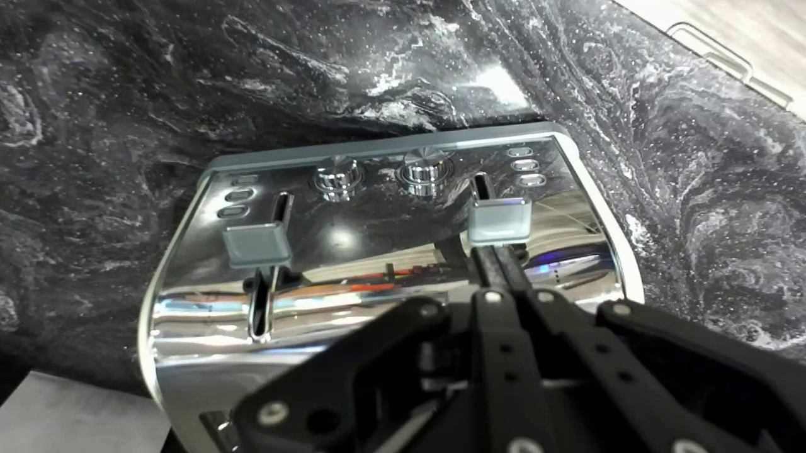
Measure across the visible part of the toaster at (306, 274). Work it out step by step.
Real span ≈ 27.4 cm
Edges: (137, 336), (587, 172)
Span in pixels = √((587 - 137)² + (336 - 172)²) = 479 px
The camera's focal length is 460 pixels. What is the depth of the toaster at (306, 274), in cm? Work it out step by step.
Distance = focal length · real span / span in pixels = 460 · 27.4 / 479 = 26.3 cm
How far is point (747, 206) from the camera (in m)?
0.396
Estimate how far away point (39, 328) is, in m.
0.449
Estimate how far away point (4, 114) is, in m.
0.320
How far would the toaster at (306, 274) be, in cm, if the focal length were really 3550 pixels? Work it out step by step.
Distance = focal length · real span / span in pixels = 3550 · 27.4 / 479 = 203.1 cm
